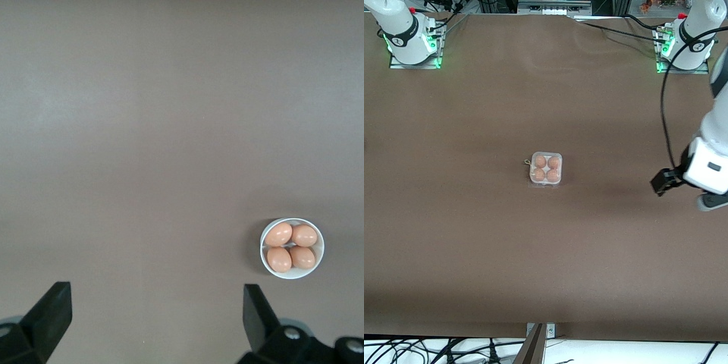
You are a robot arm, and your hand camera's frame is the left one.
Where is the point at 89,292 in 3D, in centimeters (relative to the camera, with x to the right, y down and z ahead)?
(-19.4, 23.0, 60.6)

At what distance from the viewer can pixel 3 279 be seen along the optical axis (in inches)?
23.73

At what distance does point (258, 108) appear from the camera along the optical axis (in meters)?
0.55

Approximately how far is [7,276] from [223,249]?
0.45 m

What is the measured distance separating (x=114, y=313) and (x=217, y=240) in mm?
266

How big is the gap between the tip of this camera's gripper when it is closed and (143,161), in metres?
0.42

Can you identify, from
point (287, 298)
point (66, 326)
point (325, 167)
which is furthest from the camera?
point (287, 298)

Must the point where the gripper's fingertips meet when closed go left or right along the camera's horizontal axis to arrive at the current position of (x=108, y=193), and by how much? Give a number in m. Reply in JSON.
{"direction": "left", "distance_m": 0.133}

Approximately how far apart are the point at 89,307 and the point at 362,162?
2.040ft

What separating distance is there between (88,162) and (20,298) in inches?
12.87

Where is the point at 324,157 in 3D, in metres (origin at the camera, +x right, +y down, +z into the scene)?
(0.273, -0.047, 0.563)

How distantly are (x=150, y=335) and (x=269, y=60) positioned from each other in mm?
600

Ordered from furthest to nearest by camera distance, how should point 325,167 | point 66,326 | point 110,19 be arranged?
point 325,167 → point 110,19 → point 66,326

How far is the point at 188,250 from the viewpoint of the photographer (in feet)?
1.94

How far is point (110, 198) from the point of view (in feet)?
1.90

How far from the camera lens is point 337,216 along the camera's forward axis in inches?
22.80

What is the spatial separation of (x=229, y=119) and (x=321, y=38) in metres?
0.22

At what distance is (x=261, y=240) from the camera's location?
551 millimetres

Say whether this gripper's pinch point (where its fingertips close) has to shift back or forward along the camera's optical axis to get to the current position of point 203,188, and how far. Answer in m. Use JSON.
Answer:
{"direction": "forward", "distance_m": 0.410}

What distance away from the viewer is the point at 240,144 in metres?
0.56

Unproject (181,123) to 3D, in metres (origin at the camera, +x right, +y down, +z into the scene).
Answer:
(-0.001, -0.110, 0.556)

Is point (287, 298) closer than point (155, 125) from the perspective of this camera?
No

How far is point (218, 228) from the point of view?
0.58 m

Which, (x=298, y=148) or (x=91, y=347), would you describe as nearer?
(x=298, y=148)

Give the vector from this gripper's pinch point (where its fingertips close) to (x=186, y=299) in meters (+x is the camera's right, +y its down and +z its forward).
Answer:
(0.021, 0.183, 0.443)

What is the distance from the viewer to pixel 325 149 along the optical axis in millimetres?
561

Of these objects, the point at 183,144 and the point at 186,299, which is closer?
the point at 183,144
